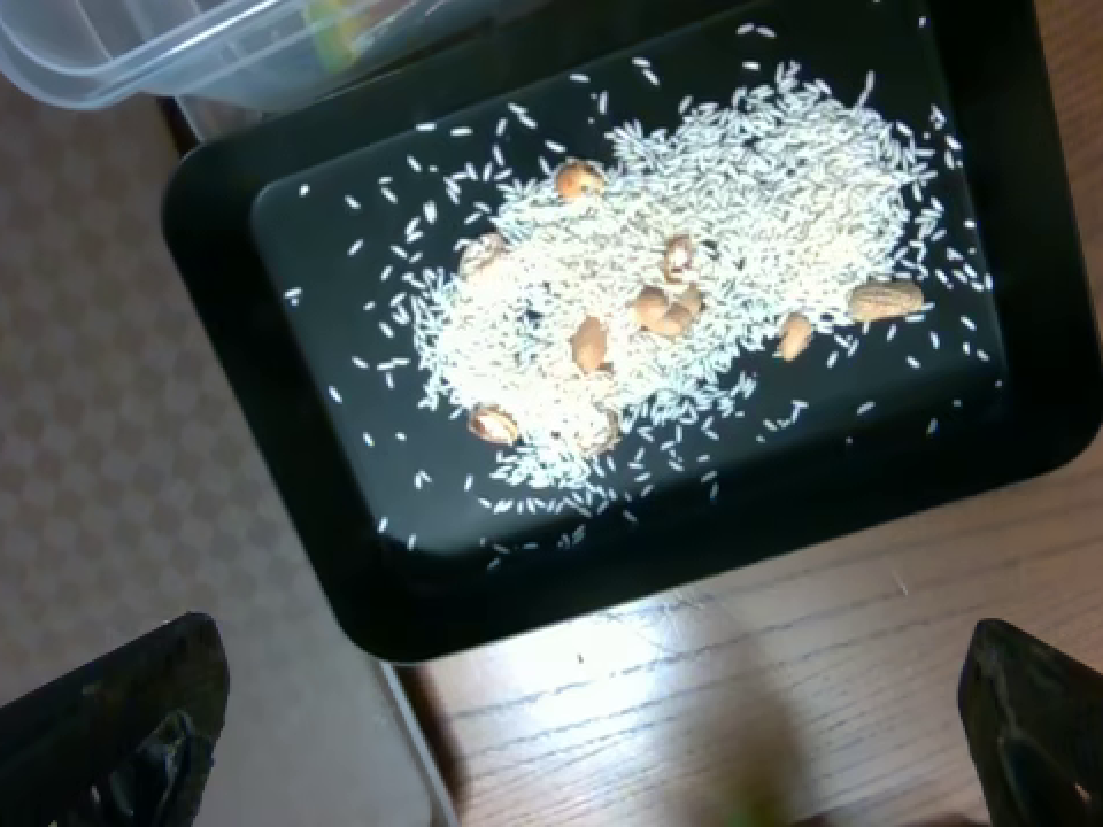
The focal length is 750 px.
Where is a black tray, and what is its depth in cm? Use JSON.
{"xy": [844, 472], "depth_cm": 28.6}
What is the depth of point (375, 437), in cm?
28.9
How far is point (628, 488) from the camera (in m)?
0.291
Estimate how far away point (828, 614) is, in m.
0.305
